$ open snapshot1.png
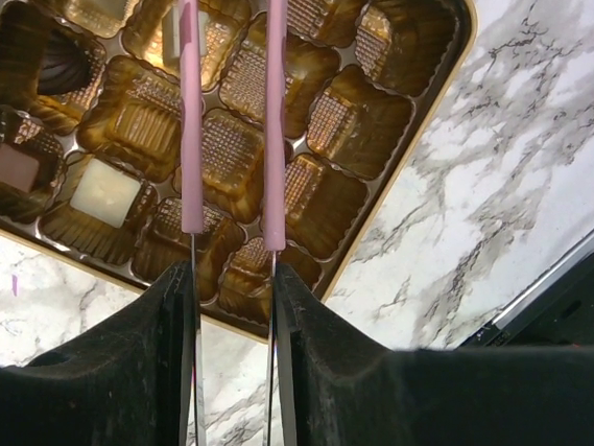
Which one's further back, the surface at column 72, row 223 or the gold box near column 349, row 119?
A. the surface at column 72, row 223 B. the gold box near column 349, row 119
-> B
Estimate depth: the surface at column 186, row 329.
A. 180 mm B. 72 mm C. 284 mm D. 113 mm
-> D
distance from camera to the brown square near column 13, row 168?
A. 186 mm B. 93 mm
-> A
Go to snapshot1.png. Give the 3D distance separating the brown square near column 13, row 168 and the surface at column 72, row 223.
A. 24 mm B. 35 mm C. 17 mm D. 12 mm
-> B
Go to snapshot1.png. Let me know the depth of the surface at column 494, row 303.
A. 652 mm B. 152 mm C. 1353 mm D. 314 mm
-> D
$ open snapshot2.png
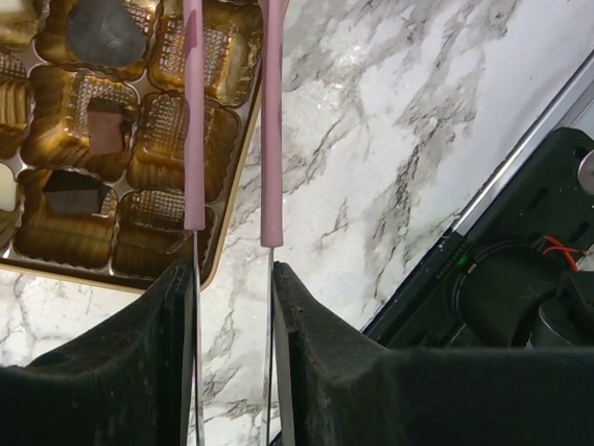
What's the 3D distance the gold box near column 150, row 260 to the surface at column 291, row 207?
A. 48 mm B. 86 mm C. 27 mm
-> B
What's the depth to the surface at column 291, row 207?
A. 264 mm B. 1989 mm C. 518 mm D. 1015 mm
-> A
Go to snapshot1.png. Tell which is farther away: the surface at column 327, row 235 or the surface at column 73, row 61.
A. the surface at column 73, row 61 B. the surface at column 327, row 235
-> B
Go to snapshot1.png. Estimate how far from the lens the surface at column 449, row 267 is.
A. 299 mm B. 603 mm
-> A
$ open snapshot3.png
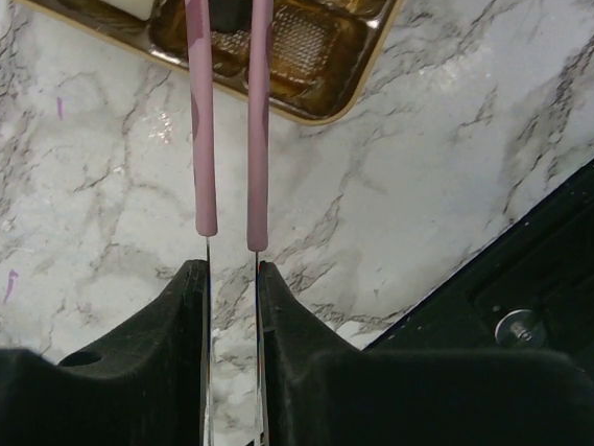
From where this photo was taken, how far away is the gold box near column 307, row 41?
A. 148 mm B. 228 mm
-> B
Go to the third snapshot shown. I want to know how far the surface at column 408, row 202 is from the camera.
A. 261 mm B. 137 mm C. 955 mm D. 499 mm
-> A
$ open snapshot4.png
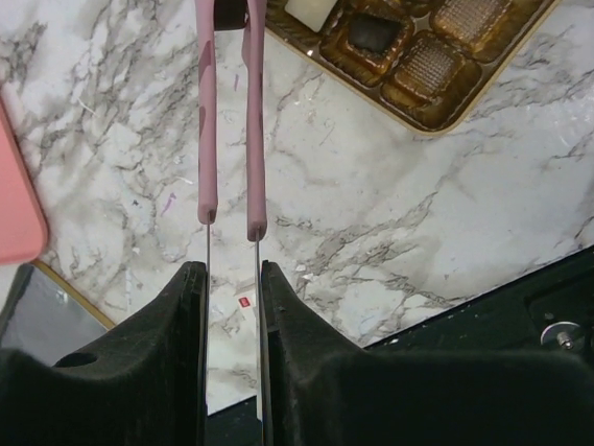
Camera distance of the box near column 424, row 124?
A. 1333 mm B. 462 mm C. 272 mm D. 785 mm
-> C
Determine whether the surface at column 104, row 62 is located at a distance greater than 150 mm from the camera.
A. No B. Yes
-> B
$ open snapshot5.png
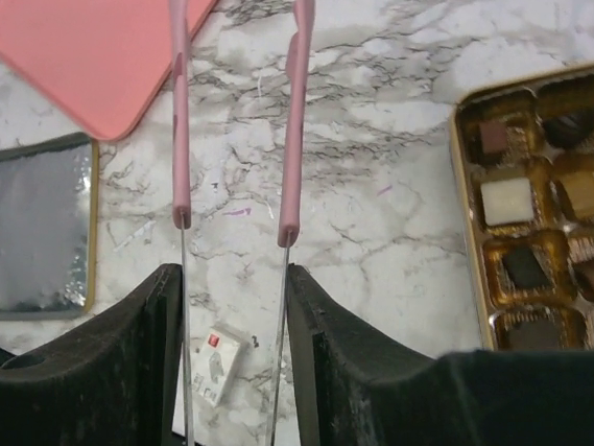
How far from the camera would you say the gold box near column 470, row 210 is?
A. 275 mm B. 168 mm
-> A
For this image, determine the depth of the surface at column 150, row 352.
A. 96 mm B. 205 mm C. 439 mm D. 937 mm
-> A
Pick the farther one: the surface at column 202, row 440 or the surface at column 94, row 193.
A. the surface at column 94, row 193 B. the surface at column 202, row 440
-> A
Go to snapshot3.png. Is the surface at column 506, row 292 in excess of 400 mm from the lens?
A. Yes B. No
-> B
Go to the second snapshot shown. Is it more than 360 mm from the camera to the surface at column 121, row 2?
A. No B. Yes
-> A
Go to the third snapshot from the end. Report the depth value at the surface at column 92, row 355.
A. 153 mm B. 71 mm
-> B
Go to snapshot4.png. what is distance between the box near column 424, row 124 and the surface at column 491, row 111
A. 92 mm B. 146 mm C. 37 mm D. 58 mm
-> D
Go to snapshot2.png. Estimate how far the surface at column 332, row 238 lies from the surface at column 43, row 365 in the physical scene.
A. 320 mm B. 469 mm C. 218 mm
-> C
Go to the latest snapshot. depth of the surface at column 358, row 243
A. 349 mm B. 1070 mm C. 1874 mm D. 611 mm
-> A
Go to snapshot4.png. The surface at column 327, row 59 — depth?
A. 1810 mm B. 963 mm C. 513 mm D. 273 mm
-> D
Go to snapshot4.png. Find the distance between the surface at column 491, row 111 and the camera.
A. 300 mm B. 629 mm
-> A
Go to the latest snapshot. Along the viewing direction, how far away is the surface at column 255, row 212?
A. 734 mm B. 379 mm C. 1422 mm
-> B
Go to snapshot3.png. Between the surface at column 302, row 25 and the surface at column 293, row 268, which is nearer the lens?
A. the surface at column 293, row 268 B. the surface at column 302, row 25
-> B
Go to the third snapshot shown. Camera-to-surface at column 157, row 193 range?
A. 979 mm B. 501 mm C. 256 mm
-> C
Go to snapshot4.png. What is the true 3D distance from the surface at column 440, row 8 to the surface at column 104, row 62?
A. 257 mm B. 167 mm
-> A
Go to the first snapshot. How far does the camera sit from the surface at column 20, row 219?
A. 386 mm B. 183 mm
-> B
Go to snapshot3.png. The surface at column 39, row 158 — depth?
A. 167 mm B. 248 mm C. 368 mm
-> B
